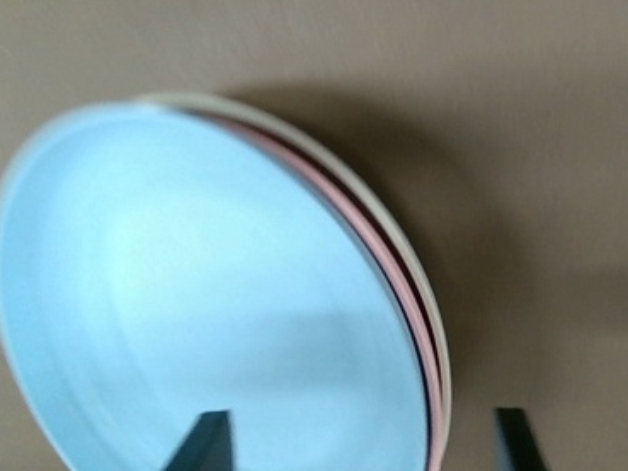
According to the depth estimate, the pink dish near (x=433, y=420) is 8.6 inches from the camera.
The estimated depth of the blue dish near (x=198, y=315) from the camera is 10.6 inches.
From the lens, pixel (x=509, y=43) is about 7.9 inches away.
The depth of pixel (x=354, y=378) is 9.4 inches.
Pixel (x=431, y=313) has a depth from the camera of 8.5 inches.
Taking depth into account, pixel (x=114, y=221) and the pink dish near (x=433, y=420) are 5.5 inches apart.
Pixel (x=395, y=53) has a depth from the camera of 8.7 inches.
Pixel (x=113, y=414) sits 11.5 inches from the camera.
